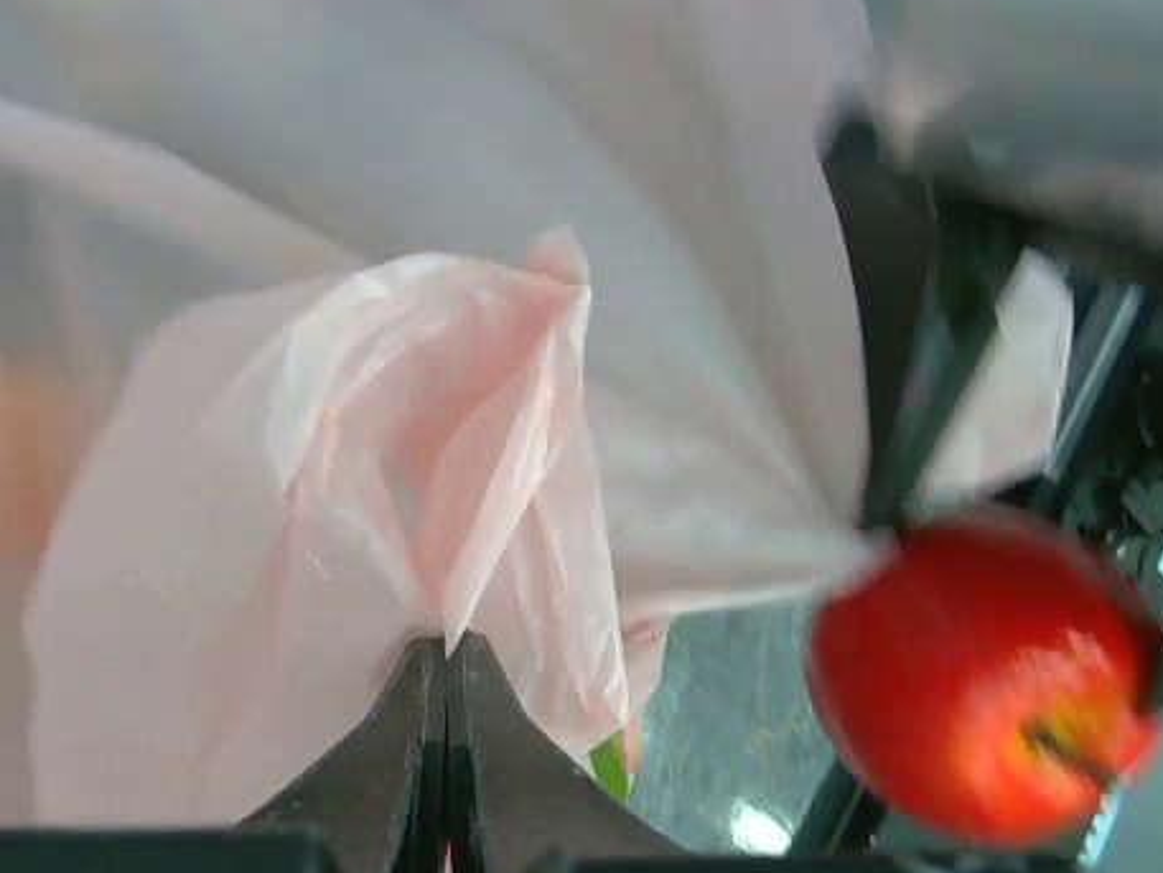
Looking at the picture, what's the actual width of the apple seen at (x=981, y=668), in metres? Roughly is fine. 0.07
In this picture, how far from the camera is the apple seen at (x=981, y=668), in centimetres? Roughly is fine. 21
